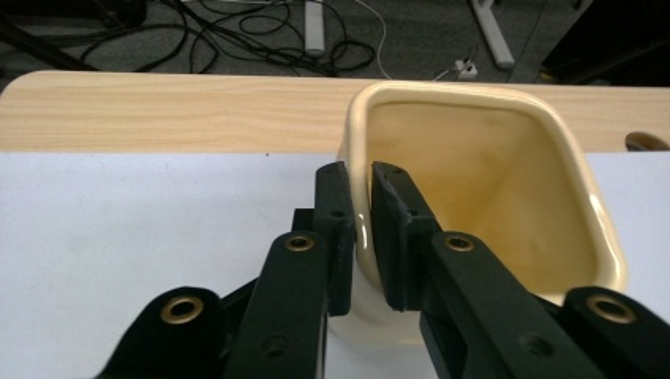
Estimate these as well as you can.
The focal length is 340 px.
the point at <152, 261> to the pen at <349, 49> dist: not in the image
shallower of the point at <157, 52> and the point at <362, 195>: the point at <362, 195>
measured distance the cream cup at <489, 182> to the point at <391, 177>: 0.105 metres
est. distance the point at <152, 149> to the point at <304, 245>: 0.223 metres
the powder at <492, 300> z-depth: no powder in this image
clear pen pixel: not in frame
